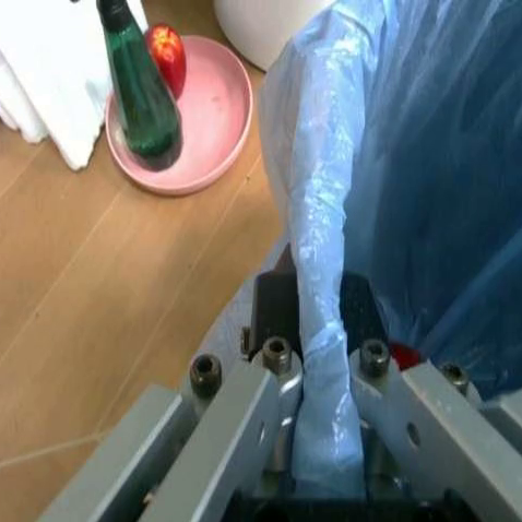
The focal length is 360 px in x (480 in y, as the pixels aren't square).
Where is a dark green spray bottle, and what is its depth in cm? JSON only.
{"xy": [141, 92], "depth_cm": 42.4}
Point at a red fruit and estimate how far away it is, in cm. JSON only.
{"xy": [167, 56], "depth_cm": 48.0}
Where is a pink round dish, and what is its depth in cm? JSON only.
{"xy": [200, 121], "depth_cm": 53.1}
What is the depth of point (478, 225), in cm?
23.2
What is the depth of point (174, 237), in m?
0.473
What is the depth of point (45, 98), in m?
0.420
